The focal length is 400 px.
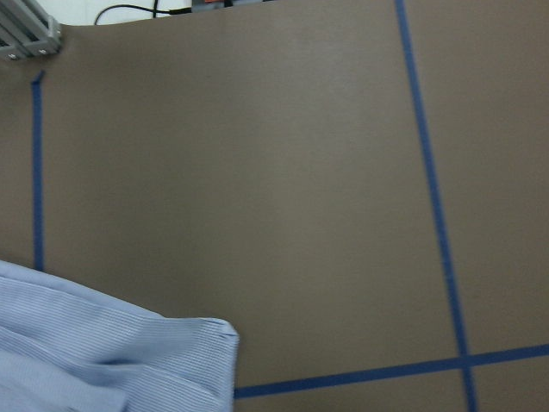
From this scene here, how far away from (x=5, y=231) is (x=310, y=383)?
0.336 meters

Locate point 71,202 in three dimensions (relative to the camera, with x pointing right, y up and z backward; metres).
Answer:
(-0.205, 0.003, -0.405)

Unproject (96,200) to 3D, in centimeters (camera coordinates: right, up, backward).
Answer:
(-18.1, 0.6, -40.4)

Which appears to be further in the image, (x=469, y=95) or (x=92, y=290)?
(x=469, y=95)

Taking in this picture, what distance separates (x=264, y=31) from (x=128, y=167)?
0.206 meters

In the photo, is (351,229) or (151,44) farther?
(151,44)

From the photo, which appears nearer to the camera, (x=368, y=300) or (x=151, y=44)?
(x=368, y=300)

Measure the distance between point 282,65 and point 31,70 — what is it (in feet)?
0.891

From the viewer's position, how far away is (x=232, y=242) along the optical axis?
1.289 feet

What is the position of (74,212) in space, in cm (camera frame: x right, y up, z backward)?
(-20.2, -0.7, -40.3)

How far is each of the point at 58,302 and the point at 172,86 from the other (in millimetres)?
246

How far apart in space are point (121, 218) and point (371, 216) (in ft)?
0.817

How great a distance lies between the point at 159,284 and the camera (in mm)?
387

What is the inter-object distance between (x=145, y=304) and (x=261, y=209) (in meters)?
0.145

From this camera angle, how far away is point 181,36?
435mm

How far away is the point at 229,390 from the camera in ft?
1.192

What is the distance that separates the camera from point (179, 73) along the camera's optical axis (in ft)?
1.403

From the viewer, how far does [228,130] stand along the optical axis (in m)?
0.415

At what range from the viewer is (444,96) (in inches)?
16.38

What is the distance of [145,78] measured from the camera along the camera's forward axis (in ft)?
1.402

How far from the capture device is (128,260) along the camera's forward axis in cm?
39.3
